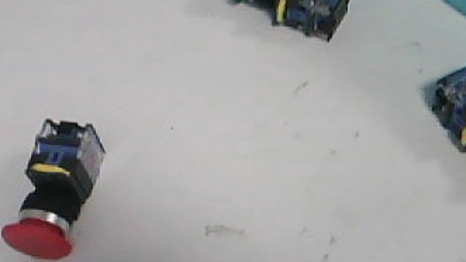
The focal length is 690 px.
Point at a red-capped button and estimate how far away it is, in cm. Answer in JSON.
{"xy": [33, 237], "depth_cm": 37.3}
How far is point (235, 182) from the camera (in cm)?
42.2
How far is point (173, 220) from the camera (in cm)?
41.1
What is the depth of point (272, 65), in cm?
46.2
